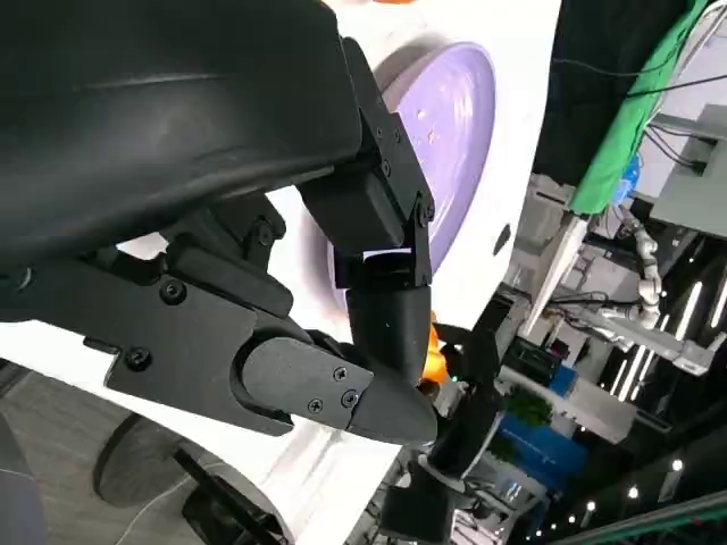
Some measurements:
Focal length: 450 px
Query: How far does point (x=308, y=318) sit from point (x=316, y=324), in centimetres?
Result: 1.6 centimetres.
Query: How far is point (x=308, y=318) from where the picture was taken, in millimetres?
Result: 311 millimetres.
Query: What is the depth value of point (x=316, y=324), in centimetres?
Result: 32.5 centimetres.
